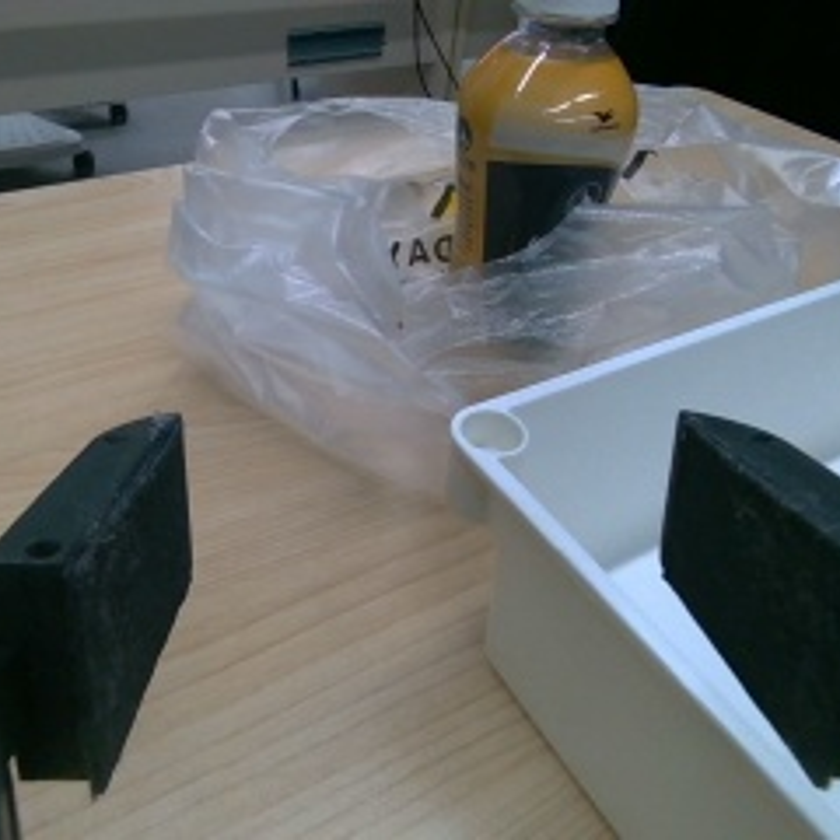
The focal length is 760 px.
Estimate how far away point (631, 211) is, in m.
0.228
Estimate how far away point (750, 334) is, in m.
0.232
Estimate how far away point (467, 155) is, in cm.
24.9
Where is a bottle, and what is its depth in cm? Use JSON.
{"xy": [547, 99], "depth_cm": 22.6}
